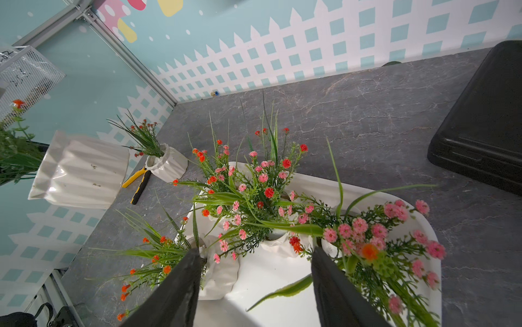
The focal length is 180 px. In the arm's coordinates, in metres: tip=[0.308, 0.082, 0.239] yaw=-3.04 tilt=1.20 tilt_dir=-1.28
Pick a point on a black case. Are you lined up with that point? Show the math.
Black case: pixel (463, 148)
Spot straight below the gripper: (306, 287)
Offset right in the image ≈ 0.198 m
Offset up in the image ≈ 0.131 m
Image right, in the arm's axes = (cos(yaw), sin(yaw)) = (cos(-3.04), sin(-3.04)) = (-0.995, -0.101)
Image up, in the arm's axes = (-sin(yaw), cos(yaw)) = (0.101, -0.995)
Move = offset right × image right + offset up × image up = 0.198 × (-0.995, -0.101) + 0.131 × (0.101, -0.995) = (-0.184, -0.150) m
New position = tip + move = (0.308, 0.082) + (-0.184, -0.150) = (0.124, -0.068) m
Distance to move = √((-0.184)² + (-0.150)²) = 0.237 m
Lined up (within 0.02 m)? 0.237 ≥ 0.02, so no
